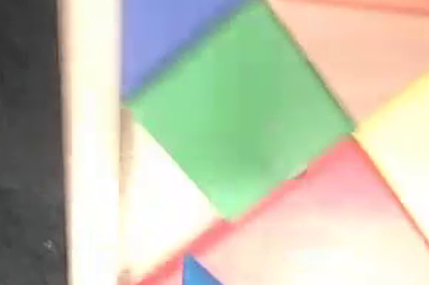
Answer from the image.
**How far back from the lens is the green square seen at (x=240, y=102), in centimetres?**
Roughly 14.5 centimetres.

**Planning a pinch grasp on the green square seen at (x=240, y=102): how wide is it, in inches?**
Roughly 1.4 inches.

